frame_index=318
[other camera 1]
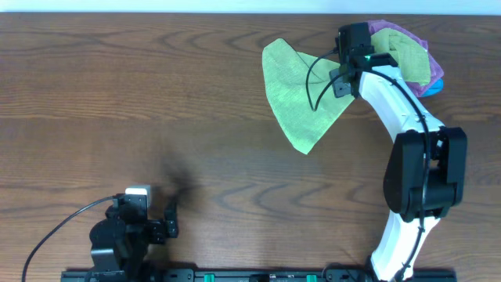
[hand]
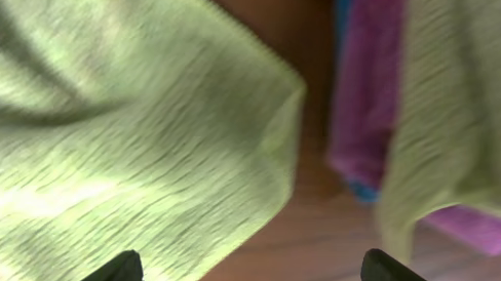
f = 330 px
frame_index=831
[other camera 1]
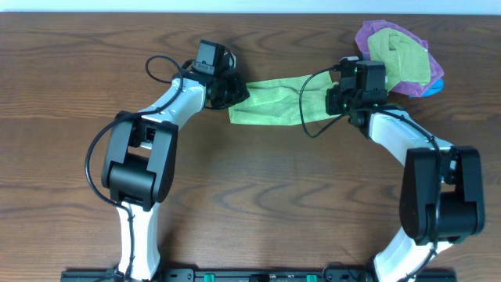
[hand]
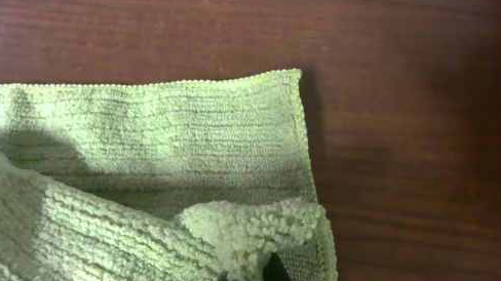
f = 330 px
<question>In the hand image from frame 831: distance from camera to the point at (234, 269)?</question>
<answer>Roughly 0.078m.</answer>
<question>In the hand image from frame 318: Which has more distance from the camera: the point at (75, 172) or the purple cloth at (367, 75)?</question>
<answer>I'd go with the purple cloth at (367, 75).</answer>
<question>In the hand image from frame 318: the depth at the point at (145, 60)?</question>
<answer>That's 0.153m.</answer>
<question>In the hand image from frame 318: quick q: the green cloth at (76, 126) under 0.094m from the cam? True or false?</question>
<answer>False.</answer>
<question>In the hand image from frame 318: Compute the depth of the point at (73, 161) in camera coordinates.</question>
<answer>It's roughly 0.144m from the lens.</answer>
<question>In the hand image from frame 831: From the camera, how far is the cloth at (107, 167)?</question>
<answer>Roughly 0.151m.</answer>
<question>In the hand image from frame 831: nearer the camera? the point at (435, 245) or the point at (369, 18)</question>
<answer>The point at (435, 245) is nearer.</answer>
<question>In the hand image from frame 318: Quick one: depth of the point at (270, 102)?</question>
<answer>That's 0.175m.</answer>
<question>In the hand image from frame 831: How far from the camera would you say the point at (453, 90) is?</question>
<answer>Roughly 0.155m from the viewpoint.</answer>
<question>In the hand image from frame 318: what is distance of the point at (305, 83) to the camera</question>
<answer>It's roughly 0.181m from the lens.</answer>
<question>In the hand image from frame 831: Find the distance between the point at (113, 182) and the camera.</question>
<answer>It's roughly 0.151m from the lens.</answer>
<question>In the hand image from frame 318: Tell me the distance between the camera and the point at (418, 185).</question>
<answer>0.121m from the camera.</answer>
